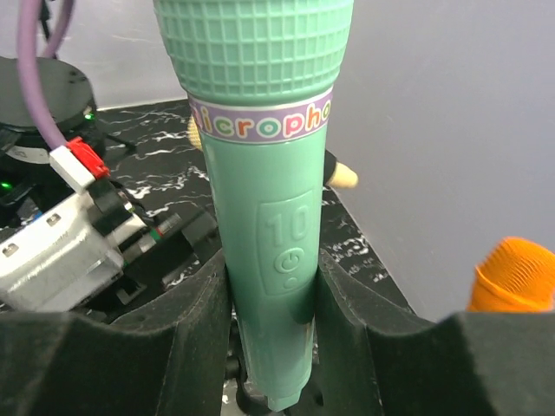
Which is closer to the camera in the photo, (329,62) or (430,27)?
(329,62)

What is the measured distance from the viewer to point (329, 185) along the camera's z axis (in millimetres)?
402

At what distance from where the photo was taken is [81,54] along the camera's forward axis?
684 mm

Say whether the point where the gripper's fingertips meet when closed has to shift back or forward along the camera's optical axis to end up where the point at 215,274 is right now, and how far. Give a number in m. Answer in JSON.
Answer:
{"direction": "back", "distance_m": 0.039}

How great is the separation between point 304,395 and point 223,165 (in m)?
0.56

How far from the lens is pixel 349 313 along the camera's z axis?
0.08 meters

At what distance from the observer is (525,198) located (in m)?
0.48

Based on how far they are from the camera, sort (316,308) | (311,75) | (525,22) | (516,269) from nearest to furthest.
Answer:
(311,75) < (316,308) < (516,269) < (525,22)

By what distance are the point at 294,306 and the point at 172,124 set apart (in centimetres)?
75.8

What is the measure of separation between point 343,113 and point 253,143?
701 millimetres

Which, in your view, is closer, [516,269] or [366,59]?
[516,269]

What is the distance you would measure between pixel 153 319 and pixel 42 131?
0.14 meters

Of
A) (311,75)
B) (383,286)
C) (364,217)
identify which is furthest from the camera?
(364,217)

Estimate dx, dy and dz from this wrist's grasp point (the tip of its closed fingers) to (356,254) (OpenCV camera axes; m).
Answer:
(0.173, 0.074, 0.591)

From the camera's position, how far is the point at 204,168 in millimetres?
748

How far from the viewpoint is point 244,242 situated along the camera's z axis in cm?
9.6

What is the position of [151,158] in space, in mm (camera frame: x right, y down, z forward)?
(-270, -114, 724)

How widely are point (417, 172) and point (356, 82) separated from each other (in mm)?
220

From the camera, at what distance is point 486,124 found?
1.630 ft

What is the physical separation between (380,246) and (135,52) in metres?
0.69

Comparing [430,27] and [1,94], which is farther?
[430,27]

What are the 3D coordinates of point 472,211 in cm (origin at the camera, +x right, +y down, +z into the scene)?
(31.6, -0.1, 54.9)

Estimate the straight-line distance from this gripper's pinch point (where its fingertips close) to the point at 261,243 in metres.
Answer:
0.06

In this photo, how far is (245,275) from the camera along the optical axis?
0.11 meters

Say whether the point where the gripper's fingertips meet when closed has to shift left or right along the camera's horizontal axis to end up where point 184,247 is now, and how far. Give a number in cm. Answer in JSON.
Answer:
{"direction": "left", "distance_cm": 5.8}

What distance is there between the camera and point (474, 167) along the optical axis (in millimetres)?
528

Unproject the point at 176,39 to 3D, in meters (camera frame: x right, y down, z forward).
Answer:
(-0.020, -0.033, 0.065)
